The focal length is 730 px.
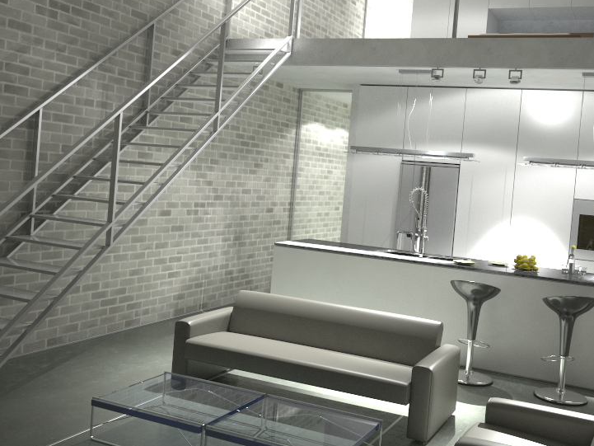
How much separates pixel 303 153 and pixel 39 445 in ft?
22.3

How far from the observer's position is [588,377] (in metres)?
6.68

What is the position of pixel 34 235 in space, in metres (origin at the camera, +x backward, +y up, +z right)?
(-6.39, -0.10, -2.27)

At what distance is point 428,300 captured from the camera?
7315mm

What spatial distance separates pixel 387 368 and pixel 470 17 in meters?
7.35

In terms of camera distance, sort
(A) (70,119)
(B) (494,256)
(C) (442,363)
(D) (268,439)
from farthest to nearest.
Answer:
1. (B) (494,256)
2. (A) (70,119)
3. (C) (442,363)
4. (D) (268,439)

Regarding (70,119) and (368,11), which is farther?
(368,11)

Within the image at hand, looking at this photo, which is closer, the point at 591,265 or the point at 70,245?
the point at 70,245

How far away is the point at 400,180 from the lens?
30.6ft

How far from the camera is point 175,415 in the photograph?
14.6ft

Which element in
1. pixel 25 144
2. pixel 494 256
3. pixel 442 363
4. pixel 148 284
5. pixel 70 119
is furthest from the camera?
pixel 494 256

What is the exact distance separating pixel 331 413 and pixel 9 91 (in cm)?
365

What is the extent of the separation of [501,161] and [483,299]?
278cm

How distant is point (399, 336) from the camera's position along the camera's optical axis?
5668mm

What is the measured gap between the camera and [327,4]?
11.3 metres

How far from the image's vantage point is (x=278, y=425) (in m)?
4.41

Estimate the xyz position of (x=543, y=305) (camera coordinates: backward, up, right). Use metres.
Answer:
(-6.83, -0.77, 2.31)

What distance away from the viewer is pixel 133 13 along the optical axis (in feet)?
23.7

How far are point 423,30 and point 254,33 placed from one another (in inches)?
129

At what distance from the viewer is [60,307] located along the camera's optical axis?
6.77 m

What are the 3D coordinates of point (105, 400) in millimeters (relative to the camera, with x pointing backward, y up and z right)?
(-4613, -1093, -1186)

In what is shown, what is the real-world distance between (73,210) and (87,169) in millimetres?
412

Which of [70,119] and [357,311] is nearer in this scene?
[357,311]
